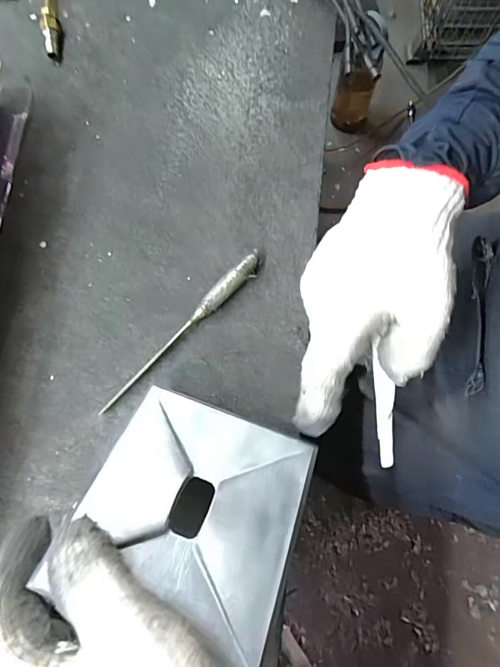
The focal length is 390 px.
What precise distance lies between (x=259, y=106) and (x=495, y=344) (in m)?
0.30

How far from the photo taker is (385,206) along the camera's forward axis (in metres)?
0.25

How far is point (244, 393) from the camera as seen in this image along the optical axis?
0.33 m

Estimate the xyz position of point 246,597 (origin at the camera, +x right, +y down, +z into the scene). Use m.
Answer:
(-0.001, 0.143, 0.234)

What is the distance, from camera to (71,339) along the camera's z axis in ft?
1.13

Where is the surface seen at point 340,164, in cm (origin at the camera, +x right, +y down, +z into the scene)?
(29.7, -56.1, 123.7)

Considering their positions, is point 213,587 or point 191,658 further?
point 213,587

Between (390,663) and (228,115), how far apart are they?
1.21 metres

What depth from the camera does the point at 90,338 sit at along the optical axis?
1.122ft

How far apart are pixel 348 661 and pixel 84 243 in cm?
111.1

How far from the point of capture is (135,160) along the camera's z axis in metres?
0.37

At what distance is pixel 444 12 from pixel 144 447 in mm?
1549

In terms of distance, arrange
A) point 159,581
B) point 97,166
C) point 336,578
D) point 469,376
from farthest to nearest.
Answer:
1. point 336,578
2. point 97,166
3. point 469,376
4. point 159,581

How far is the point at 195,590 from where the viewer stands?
23.4 cm

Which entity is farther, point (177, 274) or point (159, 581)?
point (177, 274)

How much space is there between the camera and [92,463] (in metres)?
0.33

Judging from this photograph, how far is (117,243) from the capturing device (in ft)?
1.16

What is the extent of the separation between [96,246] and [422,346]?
0.28m

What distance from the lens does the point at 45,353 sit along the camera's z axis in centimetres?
34.3

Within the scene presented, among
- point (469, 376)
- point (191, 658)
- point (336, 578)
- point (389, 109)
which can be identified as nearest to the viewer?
point (191, 658)

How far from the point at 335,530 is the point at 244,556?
903mm

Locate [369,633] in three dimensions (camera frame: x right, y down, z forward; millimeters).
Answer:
(283, 698, 1004)

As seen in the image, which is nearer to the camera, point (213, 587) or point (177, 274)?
point (213, 587)
